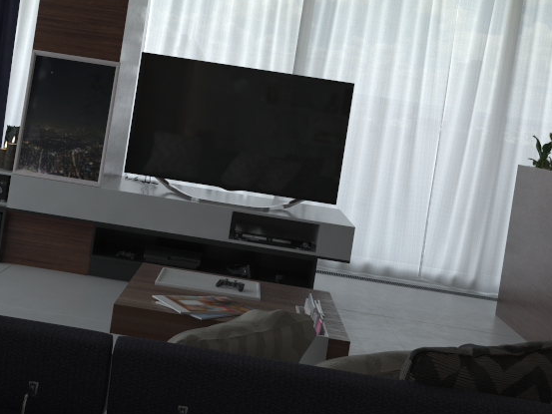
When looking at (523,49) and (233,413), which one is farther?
(523,49)

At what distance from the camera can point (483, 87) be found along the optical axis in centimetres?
637

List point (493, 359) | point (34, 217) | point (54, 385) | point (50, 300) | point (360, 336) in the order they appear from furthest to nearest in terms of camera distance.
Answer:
point (34, 217) > point (360, 336) > point (50, 300) > point (493, 359) > point (54, 385)

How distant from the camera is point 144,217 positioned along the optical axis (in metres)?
4.86

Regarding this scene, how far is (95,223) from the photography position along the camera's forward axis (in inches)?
191

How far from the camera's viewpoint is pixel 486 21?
6250 mm

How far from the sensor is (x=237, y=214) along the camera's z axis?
534 cm

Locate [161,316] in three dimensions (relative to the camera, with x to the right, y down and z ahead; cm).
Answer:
(-39, 37, 299)

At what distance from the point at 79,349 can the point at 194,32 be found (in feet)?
16.3

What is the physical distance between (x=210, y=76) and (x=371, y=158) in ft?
5.84

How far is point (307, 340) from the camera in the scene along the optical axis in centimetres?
191

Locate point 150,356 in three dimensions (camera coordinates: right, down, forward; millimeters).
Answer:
(-226, 266, 1603)

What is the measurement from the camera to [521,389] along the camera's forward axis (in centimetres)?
177

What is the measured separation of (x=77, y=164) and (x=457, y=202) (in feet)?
9.56

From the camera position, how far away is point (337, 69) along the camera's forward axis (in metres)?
6.34

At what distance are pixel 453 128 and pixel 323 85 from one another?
174 centimetres

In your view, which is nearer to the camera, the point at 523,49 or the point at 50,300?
the point at 50,300

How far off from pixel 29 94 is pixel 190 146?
0.95 m

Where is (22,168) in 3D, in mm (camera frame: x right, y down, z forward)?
(-1407, -213, 4825)

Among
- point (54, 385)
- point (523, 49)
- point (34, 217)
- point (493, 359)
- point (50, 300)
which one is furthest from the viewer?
point (523, 49)

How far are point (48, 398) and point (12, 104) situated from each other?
5058mm

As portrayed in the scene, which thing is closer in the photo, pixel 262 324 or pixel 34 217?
pixel 262 324

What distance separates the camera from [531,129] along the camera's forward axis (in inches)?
251
